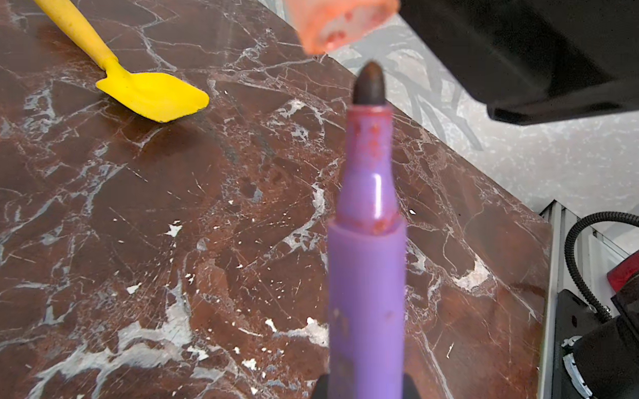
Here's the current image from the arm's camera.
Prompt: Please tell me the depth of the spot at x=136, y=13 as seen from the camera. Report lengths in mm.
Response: 461

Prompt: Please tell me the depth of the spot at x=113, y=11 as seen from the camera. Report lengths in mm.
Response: 446

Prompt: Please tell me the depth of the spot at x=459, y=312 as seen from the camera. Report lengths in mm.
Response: 314

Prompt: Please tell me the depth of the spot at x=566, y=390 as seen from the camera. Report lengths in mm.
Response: 280

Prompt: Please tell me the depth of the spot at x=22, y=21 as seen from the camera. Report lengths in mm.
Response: 379

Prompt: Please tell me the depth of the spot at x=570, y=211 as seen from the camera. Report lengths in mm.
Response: 533

